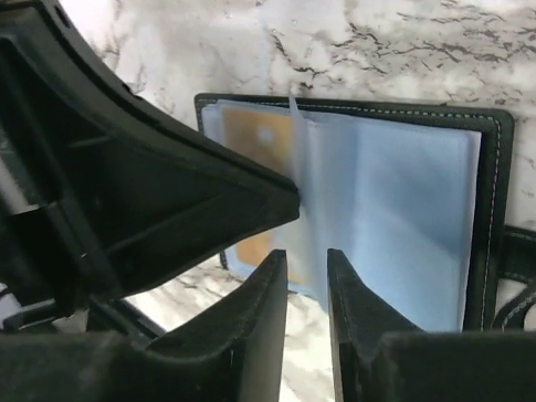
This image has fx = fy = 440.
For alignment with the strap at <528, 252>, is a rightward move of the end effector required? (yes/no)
Yes
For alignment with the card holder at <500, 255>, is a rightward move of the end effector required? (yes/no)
Yes
